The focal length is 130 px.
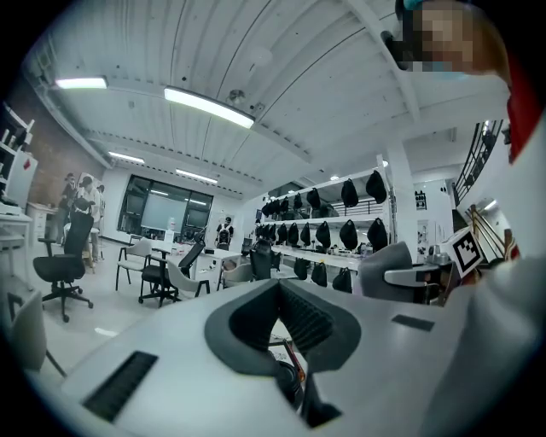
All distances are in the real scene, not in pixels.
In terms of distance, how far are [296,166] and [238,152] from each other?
1.345 meters

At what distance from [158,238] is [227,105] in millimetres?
5020

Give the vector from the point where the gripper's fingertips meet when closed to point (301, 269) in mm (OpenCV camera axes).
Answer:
(277, 527, 1240)

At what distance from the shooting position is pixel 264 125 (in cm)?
184.8

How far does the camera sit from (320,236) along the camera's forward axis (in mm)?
1238

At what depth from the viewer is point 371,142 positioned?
67.14 inches

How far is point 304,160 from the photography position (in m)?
2.319

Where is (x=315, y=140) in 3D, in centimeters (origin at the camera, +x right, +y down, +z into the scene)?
(69.2, -134.3, 201.8)

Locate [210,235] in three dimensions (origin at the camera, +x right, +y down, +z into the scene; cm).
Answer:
(-237.3, 66.7, 435.8)

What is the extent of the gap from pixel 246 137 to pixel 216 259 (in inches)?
86.87

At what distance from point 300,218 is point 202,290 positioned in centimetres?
172.4

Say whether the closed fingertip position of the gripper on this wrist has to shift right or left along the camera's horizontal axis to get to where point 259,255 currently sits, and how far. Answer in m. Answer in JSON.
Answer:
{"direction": "left", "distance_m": 0.194}

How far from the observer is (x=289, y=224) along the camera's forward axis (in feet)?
5.850

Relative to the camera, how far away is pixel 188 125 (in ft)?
5.993

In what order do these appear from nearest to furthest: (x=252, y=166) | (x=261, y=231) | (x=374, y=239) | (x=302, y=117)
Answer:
1. (x=374, y=239)
2. (x=302, y=117)
3. (x=261, y=231)
4. (x=252, y=166)

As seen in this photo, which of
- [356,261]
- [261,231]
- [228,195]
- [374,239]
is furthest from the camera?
[228,195]

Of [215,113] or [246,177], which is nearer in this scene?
[215,113]

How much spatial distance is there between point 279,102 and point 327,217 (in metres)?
1.653

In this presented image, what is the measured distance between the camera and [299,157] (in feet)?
7.379

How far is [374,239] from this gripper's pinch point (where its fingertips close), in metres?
1.024

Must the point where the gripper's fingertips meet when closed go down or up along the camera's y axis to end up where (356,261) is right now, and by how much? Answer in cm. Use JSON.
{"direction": "down", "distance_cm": 36.7}

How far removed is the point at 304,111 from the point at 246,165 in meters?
2.026

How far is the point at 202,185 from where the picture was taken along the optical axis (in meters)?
4.314

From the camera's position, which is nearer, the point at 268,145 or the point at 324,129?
the point at 324,129

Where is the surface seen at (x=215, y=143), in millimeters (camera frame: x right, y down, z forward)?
(-1274, -1546, 2369)

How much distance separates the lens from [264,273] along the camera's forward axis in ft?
4.570

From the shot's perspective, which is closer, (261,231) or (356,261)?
(356,261)
